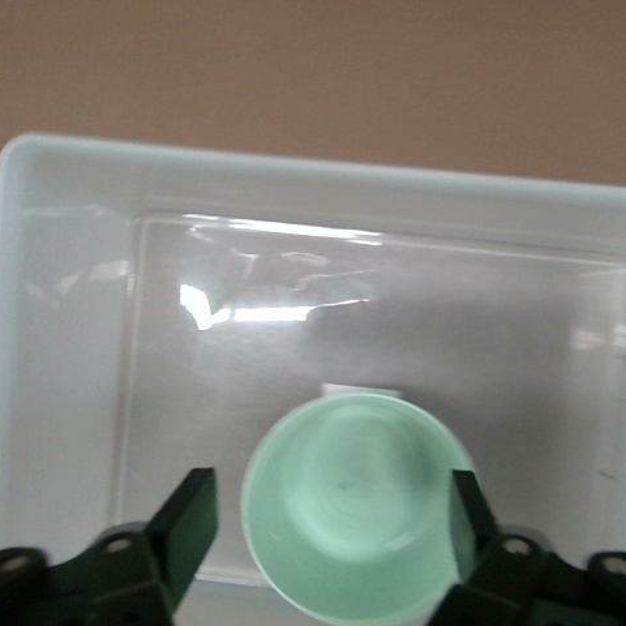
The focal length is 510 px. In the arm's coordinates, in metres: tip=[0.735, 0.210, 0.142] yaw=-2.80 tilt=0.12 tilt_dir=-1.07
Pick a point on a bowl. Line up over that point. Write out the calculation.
Bowl: at (354, 502)
Where the gripper would land: (351, 431)
Error right in the image ≈ 0.000 m
Error up in the image ≈ -0.044 m
Image right, in the arm's axes = (cos(yaw), sin(yaw)) = (cos(-2.80), sin(-2.80)) = (-0.942, -0.335)
Image up, in the arm's axes = (-sin(yaw), cos(yaw)) = (0.335, -0.942)
Move = error right × image right + error up × image up = 0.000 × (-0.942, -0.335) + (-0.044) × (0.335, -0.942) = (-0.015, 0.041) m
Target = tip + move = (0.735, 0.210) + (-0.015, 0.041) = (0.720, 0.251) m
Distance to move = √((-0.015)² + 0.041²) = 0.044 m
Lined up before the move (within 0.02 m)? 0.044 ≥ 0.02, so no
